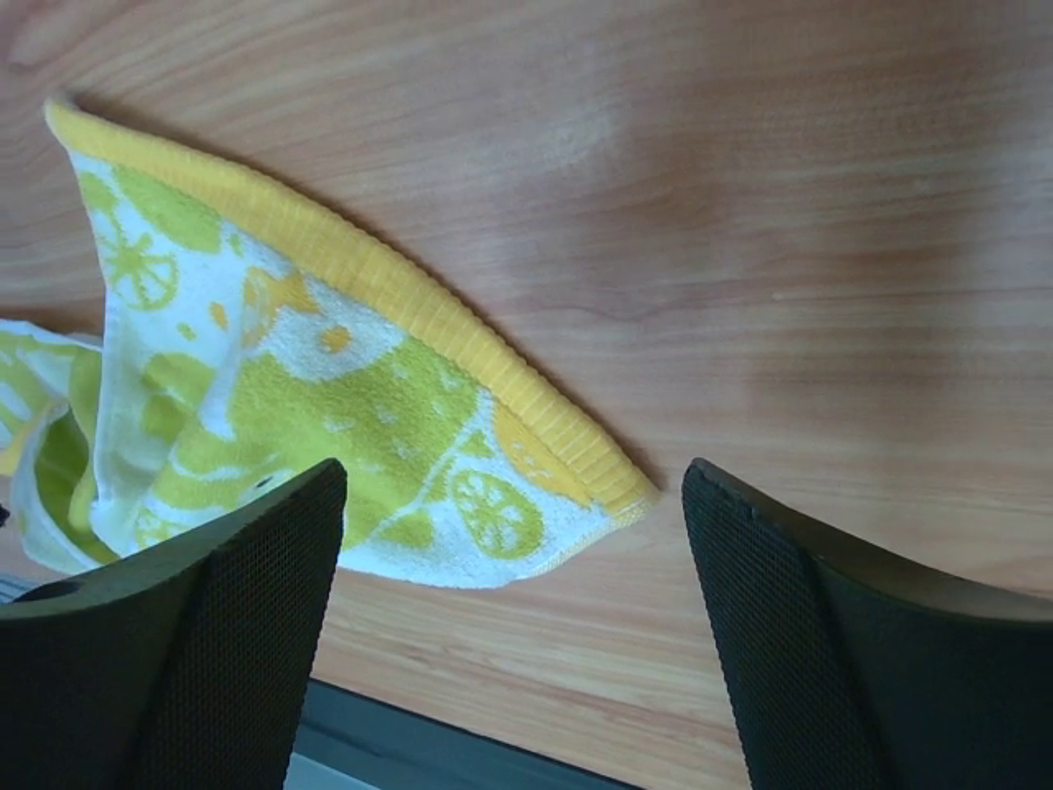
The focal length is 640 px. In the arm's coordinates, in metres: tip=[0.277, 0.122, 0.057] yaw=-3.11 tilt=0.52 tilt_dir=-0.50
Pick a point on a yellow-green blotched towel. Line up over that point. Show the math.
Yellow-green blotched towel: pixel (275, 344)
Going straight down, the gripper lands at: (583, 385)
Offset right in the picture ≈ -0.087 m
Offset up in the picture ≈ 0.006 m
Picture right, in the arm's axes = (cos(yaw), sin(yaw)) = (cos(-3.11), sin(-3.11)) = (-1.000, -0.032)
Picture up, in the arm's axes = (-sin(yaw), cos(yaw)) = (0.032, -1.000)
Move = offset right × picture right + offset up × picture up = -0.087 × (-1.000, -0.032) + 0.006 × (0.032, -1.000) = (0.087, -0.003) m
Target = tip + move = (0.277, 0.122) + (0.087, -0.003) = (0.364, 0.119) m
Length of the move = √(0.087² + (-0.003)²) = 0.087 m
Lined up already (within 0.02 m)? 0.087 ≥ 0.02, so no
